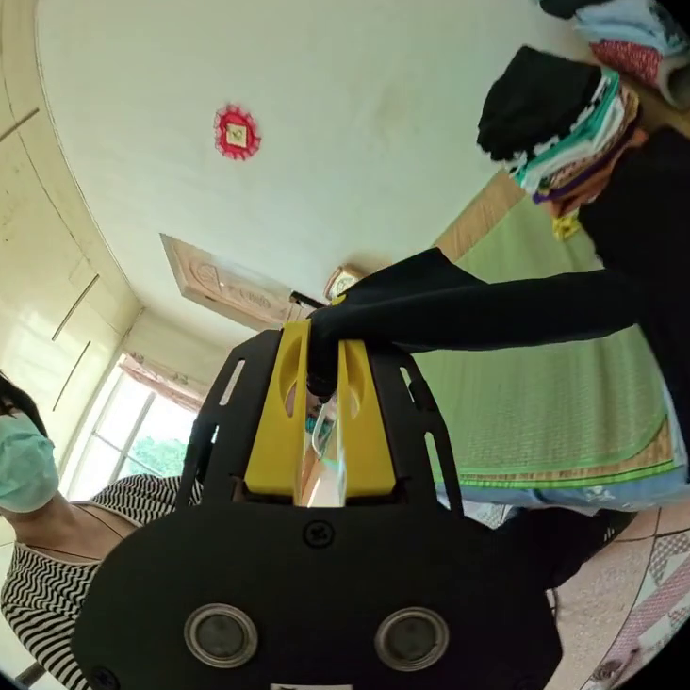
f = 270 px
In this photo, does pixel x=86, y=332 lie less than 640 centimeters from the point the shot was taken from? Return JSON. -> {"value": true}
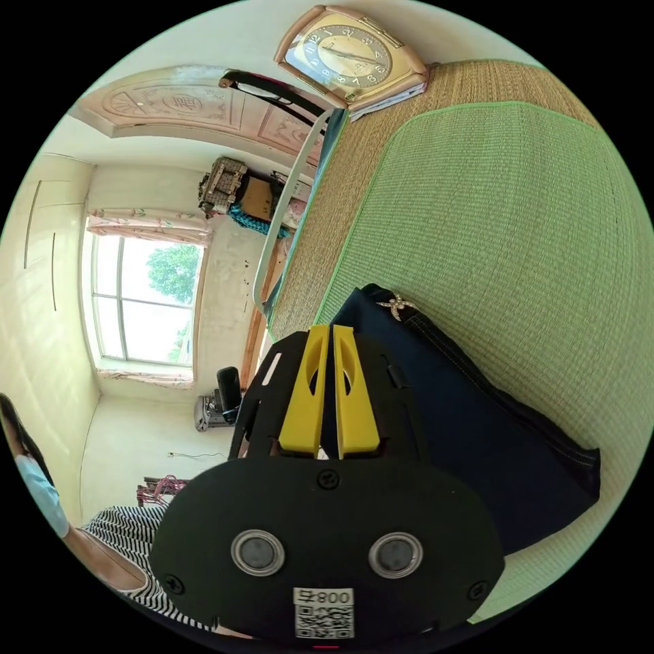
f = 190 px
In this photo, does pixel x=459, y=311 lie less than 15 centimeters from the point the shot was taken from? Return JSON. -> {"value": false}
